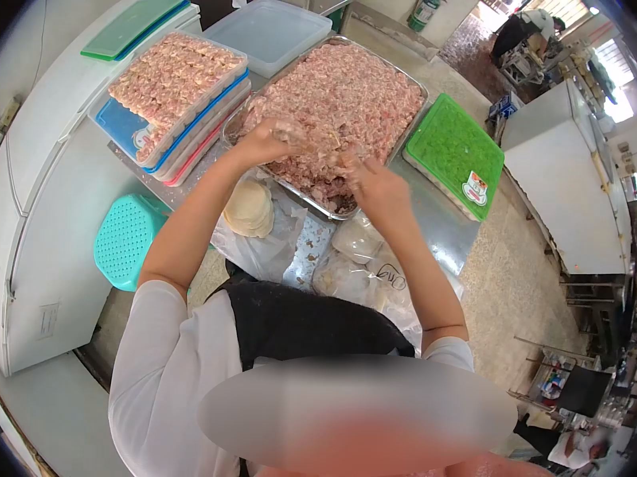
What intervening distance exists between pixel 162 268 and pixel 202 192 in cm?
11.2

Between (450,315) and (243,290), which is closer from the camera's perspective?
(243,290)

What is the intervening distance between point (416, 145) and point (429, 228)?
0.213 m

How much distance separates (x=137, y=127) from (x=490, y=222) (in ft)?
6.662

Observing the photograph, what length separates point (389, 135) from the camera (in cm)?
49.2

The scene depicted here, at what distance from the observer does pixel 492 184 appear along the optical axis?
1.883 ft

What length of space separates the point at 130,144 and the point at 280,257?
1.324 feet

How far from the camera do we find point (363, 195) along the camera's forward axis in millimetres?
328

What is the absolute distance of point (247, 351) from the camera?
0.197 meters

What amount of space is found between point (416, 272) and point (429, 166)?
0.348 metres

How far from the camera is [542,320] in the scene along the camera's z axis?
1.574m

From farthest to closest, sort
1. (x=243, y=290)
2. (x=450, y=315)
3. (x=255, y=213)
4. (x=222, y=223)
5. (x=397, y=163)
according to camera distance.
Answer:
(x=397, y=163), (x=222, y=223), (x=255, y=213), (x=450, y=315), (x=243, y=290)

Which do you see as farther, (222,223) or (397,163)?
(397,163)

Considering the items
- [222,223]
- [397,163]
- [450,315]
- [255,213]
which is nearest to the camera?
[450,315]

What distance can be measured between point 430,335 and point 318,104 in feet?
1.670

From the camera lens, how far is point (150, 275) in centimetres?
27.0

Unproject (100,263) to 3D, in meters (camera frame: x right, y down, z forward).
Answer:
(-0.815, 0.088, 0.637)

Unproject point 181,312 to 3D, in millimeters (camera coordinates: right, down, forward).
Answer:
(-163, 88, 250)

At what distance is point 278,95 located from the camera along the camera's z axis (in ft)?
1.537

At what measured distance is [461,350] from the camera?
279 mm

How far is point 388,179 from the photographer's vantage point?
12.46 inches

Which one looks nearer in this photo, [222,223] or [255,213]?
[255,213]

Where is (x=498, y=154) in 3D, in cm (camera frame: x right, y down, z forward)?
(56.3, -26.9, 58.4)
